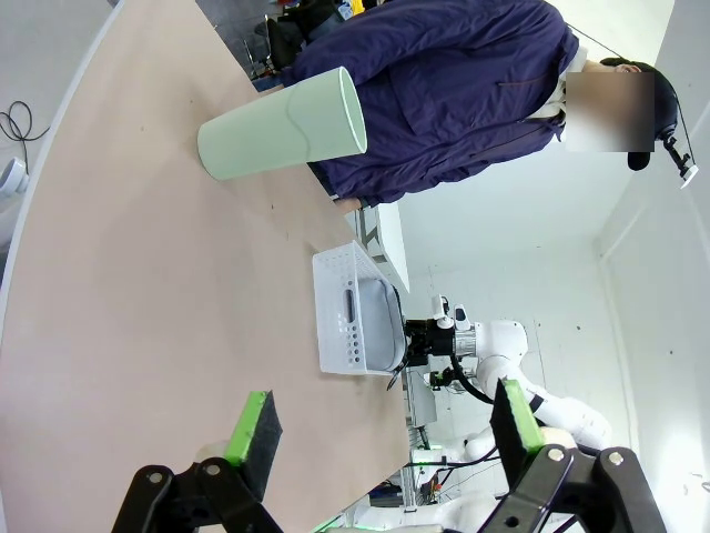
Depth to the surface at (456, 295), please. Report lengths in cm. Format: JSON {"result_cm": 366.5}
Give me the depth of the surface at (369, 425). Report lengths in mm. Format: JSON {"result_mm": 813}
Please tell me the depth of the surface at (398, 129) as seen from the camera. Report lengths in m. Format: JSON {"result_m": 0.774}
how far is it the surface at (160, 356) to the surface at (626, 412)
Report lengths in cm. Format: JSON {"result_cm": 358.0}
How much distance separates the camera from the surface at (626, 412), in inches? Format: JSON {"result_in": 105.5}
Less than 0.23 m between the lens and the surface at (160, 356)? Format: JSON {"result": false}
